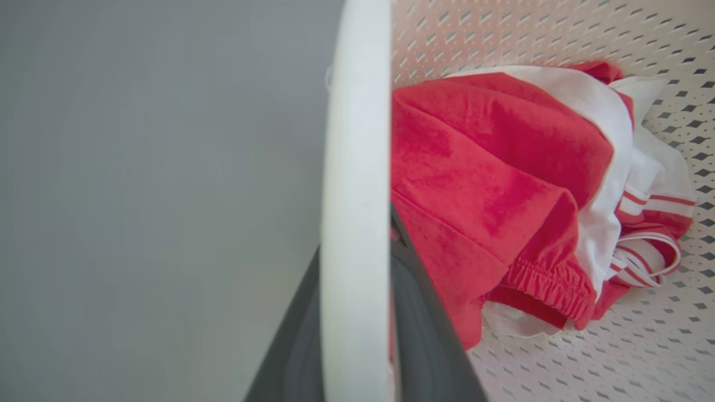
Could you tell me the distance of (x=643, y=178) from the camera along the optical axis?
0.158m

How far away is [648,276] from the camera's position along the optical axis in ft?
0.537

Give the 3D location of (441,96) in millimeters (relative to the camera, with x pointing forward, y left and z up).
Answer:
(122, -38, 42)

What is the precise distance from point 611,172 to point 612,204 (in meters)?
0.022

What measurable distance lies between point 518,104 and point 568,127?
0.085ft

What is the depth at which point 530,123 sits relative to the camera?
12.3 cm

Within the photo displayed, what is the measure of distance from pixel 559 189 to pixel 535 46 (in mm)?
81

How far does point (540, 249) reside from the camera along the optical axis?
124 millimetres

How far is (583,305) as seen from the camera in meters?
0.130

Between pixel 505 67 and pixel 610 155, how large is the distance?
0.070 metres

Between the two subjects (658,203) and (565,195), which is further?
(658,203)

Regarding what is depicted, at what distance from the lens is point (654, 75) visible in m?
0.148

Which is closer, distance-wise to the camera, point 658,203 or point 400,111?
point 400,111

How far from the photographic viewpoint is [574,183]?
5.18 inches

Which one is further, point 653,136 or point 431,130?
point 653,136

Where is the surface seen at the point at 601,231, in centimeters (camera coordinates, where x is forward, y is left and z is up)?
(14.4, -13.4, -2.2)

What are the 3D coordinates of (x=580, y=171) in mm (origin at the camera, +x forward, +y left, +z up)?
(128, -108, 9)

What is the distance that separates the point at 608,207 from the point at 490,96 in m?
0.091

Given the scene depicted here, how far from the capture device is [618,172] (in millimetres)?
133

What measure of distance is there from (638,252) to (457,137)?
0.155m

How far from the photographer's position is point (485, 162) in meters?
0.123
